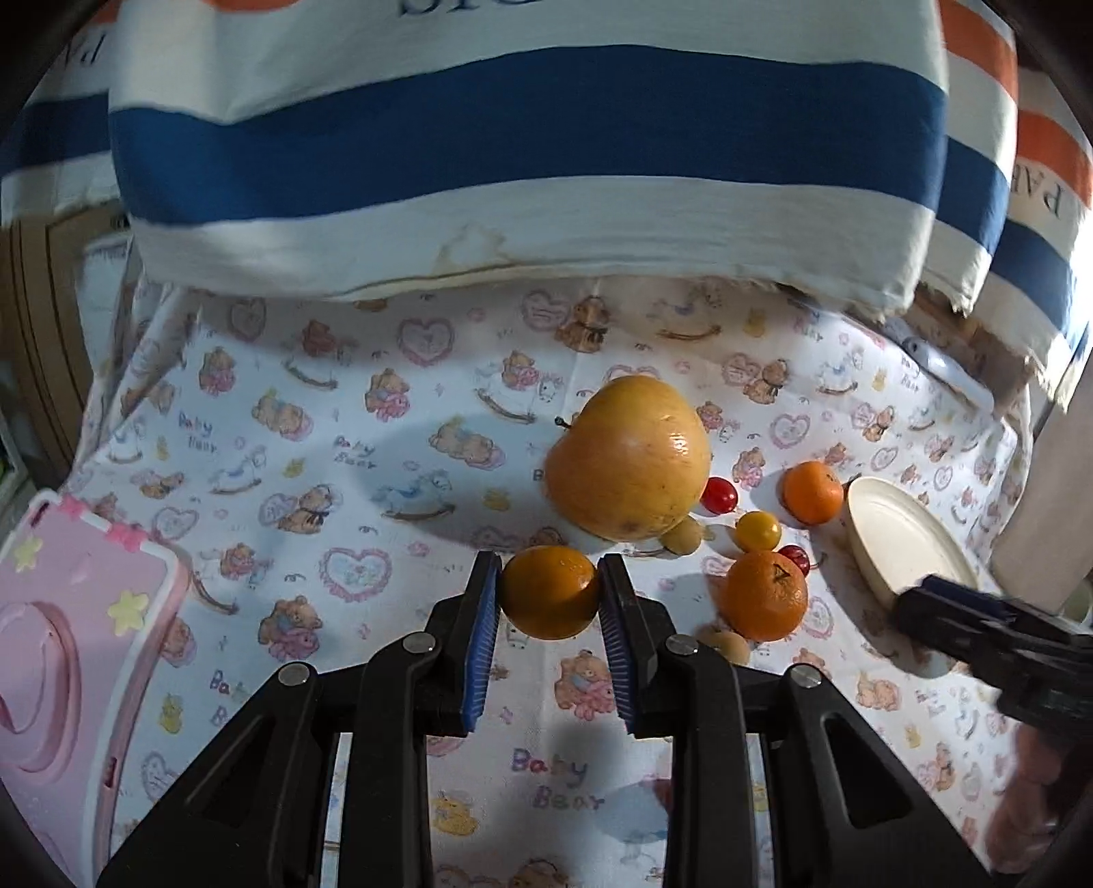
- I'm about to grab the smooth yellow-orange fruit at [628, 473]. How wide is it?
- 2.8 inches.
- What distance separates the plate at [897, 544] from the smooth yellow-orange fruit at [628, 473]?
- 11.9 inches.
- Give me the depth of the smooth yellow-orange fruit at [628, 473].
- 7.0 inches.
